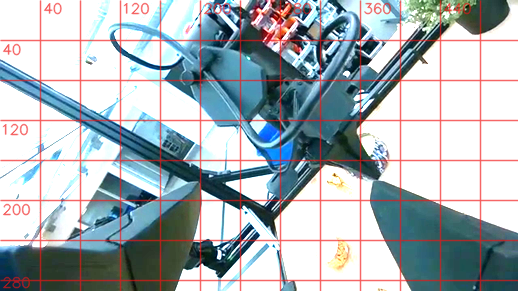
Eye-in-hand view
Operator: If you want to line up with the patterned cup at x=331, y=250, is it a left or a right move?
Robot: Right
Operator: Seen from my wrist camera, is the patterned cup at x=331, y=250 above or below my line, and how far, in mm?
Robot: Down: 299 mm
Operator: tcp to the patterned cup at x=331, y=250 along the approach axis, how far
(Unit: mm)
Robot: Roughly 295 mm
